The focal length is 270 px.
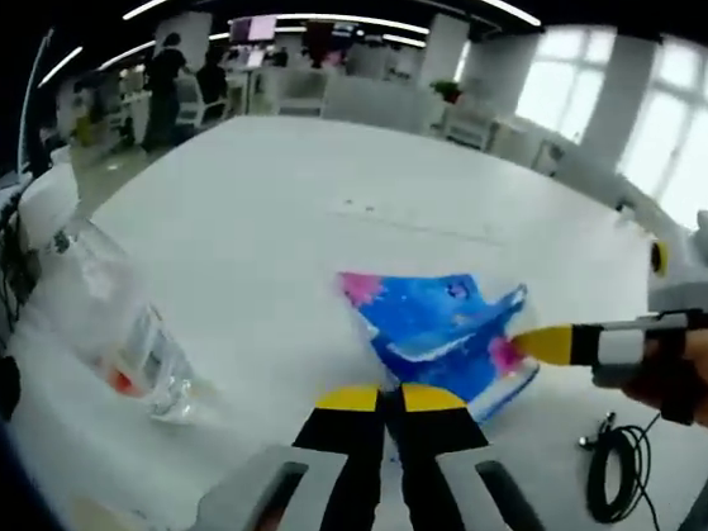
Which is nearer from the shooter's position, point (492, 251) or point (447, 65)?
point (492, 251)

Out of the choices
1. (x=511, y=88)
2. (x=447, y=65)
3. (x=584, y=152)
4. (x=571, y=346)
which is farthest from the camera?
(x=447, y=65)

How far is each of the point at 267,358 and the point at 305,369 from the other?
3.3 cm

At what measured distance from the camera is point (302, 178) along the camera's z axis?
17.55 inches

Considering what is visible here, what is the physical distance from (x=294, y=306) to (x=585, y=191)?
300.0cm

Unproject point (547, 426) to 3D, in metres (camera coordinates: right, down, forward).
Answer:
(0.172, 0.149, 0.165)

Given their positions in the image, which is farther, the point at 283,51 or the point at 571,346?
the point at 283,51

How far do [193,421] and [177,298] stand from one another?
0.415 ft

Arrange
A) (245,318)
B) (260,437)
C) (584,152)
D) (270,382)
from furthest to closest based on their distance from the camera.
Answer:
(584,152), (245,318), (270,382), (260,437)

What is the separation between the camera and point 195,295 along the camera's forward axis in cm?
23.6

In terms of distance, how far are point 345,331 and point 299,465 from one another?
0.180 meters

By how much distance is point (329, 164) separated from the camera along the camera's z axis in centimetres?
51.1

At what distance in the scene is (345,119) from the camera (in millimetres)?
1124

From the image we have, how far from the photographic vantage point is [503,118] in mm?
2483

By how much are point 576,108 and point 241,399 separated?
3.643 metres

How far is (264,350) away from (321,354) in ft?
0.157

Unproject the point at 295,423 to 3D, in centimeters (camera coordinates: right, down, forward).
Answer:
(-4.4, 11.2, 16.6)

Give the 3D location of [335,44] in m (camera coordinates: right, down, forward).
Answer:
(-0.289, -2.423, 2.235)

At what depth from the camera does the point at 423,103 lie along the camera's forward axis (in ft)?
3.412

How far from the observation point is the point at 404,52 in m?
3.870

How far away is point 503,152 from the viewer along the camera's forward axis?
100.61 inches

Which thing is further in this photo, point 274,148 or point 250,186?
point 274,148

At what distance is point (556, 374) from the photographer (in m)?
0.208
